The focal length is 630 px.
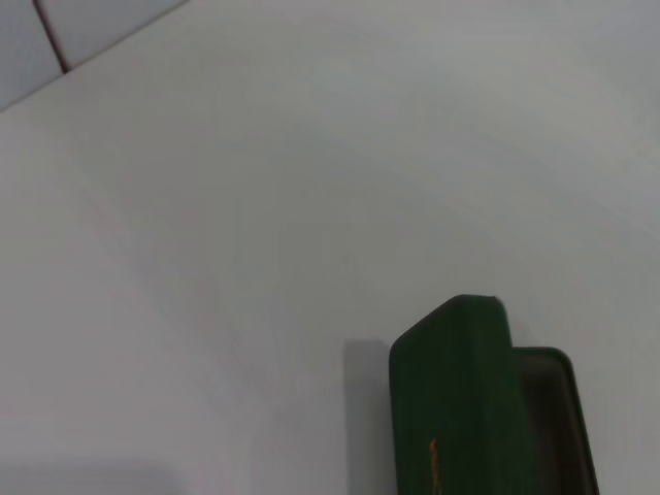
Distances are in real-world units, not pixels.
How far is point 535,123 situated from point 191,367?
223 mm

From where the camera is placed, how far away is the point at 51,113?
1.082 ft

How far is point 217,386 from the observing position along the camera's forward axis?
271 millimetres

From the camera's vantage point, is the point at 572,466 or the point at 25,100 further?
the point at 25,100

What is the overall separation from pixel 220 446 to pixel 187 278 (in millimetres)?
78

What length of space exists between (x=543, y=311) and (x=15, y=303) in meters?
0.241

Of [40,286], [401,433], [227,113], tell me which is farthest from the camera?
[227,113]

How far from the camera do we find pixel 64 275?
29.0 centimetres

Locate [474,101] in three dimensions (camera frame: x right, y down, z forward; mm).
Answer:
(84, -83, 350)

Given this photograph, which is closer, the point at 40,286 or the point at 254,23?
the point at 40,286

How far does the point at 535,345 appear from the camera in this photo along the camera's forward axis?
288mm

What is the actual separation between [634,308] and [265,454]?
0.185 m

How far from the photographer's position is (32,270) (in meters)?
0.291

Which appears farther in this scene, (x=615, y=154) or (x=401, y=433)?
(x=615, y=154)

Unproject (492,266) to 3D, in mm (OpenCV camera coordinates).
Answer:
(82, 8, 305)

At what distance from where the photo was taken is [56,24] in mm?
314

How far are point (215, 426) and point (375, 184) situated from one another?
0.467 feet

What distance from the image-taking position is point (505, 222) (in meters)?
0.316

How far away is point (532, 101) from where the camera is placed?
35.3cm

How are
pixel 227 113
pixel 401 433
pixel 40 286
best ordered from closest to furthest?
1. pixel 401 433
2. pixel 40 286
3. pixel 227 113

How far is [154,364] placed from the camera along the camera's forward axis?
274 millimetres

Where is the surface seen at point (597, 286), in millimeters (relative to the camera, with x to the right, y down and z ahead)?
(132, 17, 305)

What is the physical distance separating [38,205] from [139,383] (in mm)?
104
